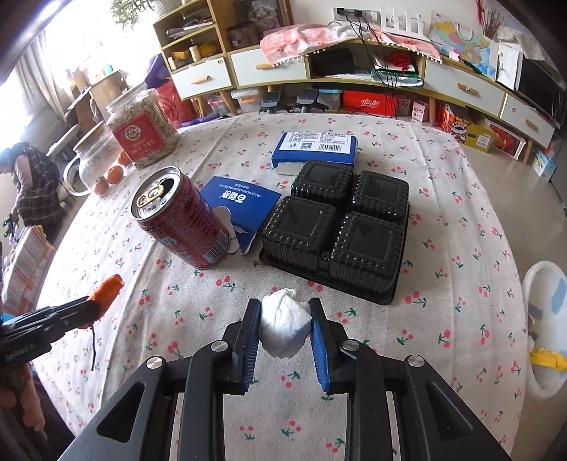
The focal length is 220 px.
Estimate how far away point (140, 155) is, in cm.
30.1
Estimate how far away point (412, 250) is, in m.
0.166
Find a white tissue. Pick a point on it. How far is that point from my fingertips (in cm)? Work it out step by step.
Where the fingertips would meet: pixel (286, 309), depth ≈ 12.9 cm
White tissue: pixel (286, 319), depth ≈ 10.0 cm
Forward = object depth - fingertip depth = 10.0 - 12.9 = -2.9 cm
Right of the fingertips ≈ 0.0 cm
Down from the fingertips ≈ -0.4 cm
Straight-line distance = √(forward² + right² + down²) = √((-2.9)² + 0.0² + (-0.4)²) = 2.9 cm
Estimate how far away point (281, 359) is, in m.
0.141
